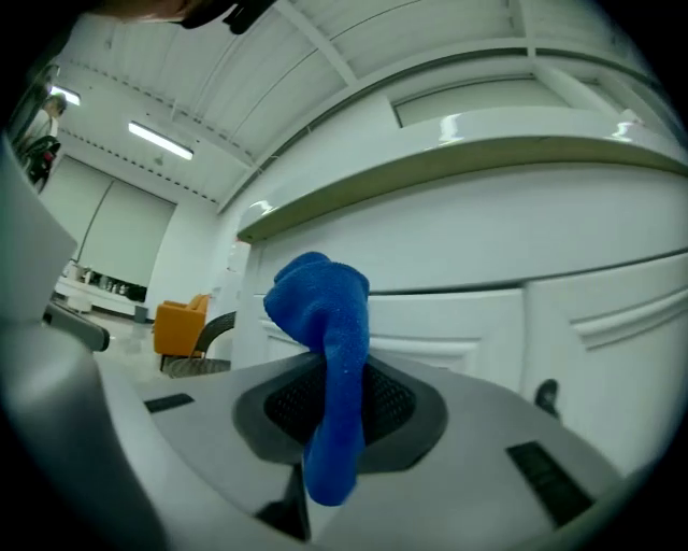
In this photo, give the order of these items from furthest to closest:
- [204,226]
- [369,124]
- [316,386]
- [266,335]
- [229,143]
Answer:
[204,226]
[229,143]
[369,124]
[266,335]
[316,386]

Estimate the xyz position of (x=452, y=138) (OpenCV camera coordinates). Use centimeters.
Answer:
(8.2, -10.1, 8.8)

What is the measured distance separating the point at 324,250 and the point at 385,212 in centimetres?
7.2

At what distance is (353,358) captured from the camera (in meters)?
0.084

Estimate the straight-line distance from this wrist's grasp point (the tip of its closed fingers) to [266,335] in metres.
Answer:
0.126

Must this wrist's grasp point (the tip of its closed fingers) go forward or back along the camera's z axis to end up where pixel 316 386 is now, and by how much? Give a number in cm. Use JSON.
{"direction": "back", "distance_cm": 2.6}

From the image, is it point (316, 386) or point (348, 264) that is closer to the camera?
point (316, 386)

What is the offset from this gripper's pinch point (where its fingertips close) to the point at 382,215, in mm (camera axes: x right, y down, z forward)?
(42, -104, 34)

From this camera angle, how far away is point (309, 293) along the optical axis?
0.101 metres

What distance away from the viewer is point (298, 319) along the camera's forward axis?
0.331ft

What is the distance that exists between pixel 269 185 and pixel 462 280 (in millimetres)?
2257

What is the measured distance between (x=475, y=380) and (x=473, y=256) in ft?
0.255

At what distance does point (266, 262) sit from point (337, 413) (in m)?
0.212

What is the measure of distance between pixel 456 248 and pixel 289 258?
0.578 ft

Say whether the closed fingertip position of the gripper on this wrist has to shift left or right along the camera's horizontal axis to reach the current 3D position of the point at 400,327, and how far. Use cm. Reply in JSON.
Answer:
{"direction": "right", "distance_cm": 4.8}

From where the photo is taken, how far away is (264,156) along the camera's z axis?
1.983 metres

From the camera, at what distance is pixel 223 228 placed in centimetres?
273.6

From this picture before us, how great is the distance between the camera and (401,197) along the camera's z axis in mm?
134

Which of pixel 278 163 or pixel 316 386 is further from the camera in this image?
pixel 278 163

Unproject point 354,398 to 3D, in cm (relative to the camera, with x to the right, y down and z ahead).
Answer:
(0.6, 7.8, 8.5)

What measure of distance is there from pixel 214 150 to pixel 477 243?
348.6cm

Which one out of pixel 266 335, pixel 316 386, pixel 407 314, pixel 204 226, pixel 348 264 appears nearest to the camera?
pixel 316 386

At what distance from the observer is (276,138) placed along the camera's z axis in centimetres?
188.1

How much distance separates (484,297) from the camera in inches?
3.31

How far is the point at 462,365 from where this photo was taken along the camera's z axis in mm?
81

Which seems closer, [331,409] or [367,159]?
[331,409]

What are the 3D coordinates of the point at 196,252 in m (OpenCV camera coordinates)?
(-3.217, -0.419, 2.811)
